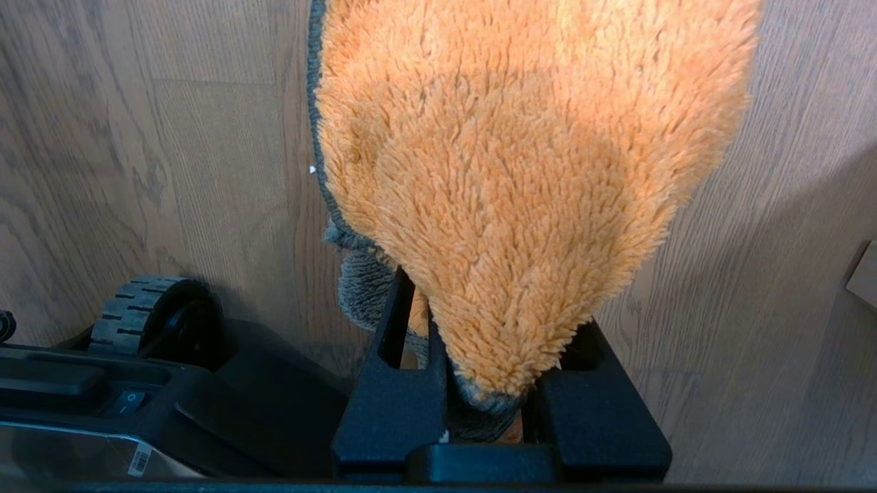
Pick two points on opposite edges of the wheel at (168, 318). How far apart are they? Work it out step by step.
True size ≈ 13.0 cm
Opposite edges: (101, 310), (221, 325)
Apparent size = √((221 - 101)² + (325 - 310)²) = 121 px
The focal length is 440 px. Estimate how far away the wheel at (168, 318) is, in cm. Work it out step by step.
Depth = focal length × true size / apparent size = 440 × 13.0 / 121 = 47.3 cm
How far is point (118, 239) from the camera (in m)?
0.514
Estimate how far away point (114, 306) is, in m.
0.437
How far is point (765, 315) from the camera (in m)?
0.468
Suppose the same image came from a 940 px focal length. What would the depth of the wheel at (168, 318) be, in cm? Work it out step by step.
Depth = focal length × true size / apparent size = 940 × 13.0 / 121 = 101.0 cm
